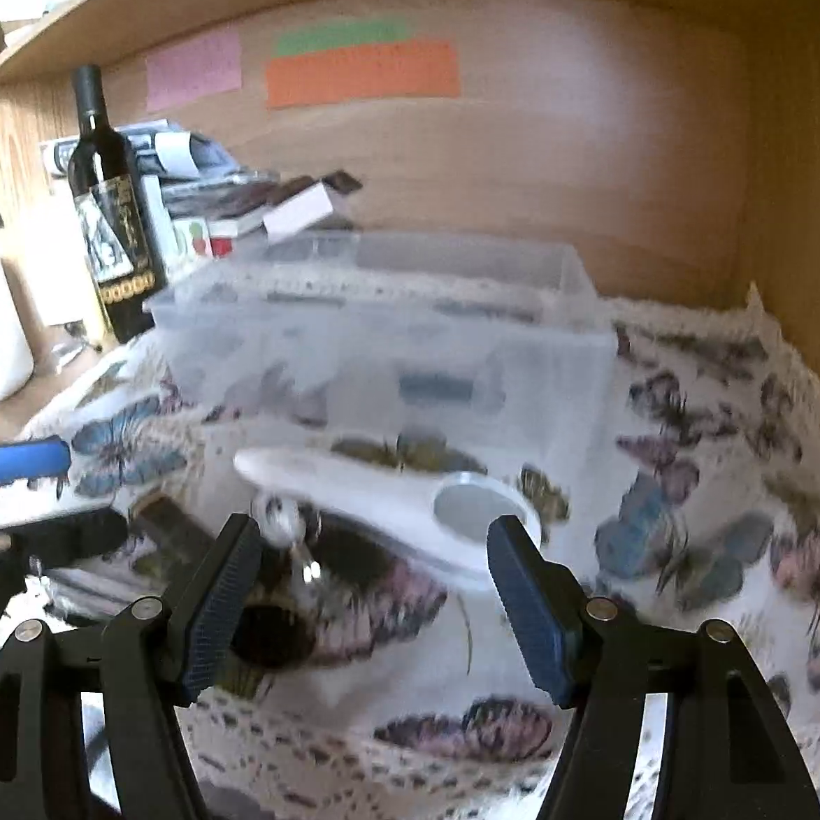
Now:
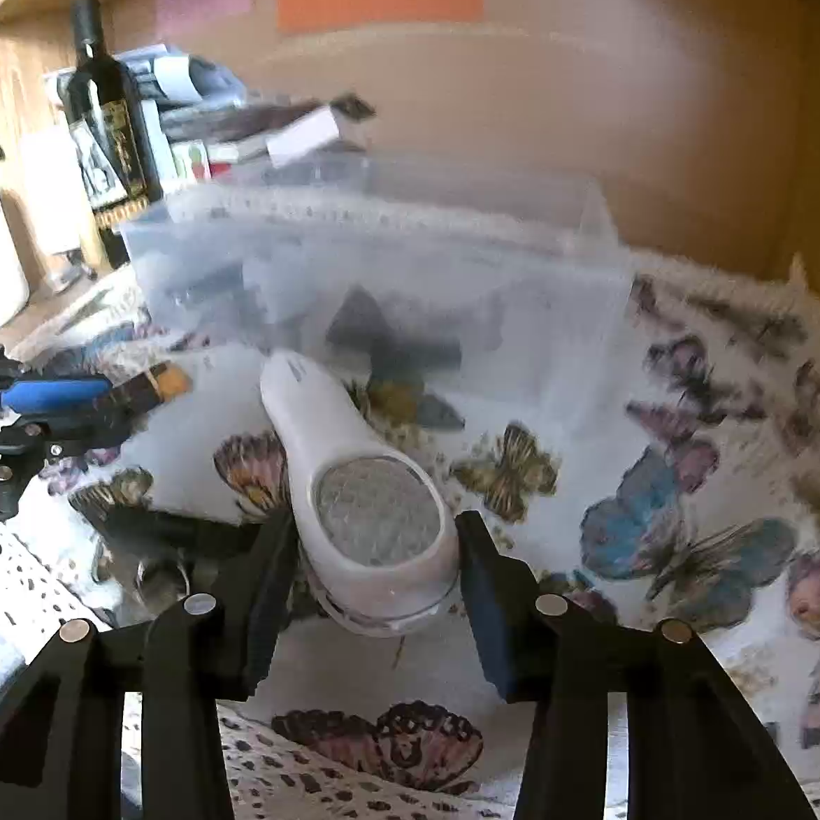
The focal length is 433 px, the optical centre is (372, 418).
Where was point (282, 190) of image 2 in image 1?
[282, 266]
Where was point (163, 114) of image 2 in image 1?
[164, 188]
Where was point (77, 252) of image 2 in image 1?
[78, 325]
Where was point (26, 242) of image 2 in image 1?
[28, 314]
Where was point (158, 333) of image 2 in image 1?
[185, 407]
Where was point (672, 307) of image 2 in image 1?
[645, 348]
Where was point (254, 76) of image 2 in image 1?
[246, 151]
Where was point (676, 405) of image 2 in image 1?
[658, 435]
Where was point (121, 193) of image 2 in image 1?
[128, 268]
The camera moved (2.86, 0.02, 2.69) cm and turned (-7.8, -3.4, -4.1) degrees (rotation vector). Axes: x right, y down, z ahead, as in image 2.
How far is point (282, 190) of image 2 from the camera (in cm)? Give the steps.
Same point in image 1: (282, 266)
Lens distortion: too large to triangulate
Estimated depth ~ 32.5 cm
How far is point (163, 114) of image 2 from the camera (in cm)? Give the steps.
Same point in image 1: (164, 188)
Lens distortion: too large to triangulate
Estimated depth ~ 28.6 cm
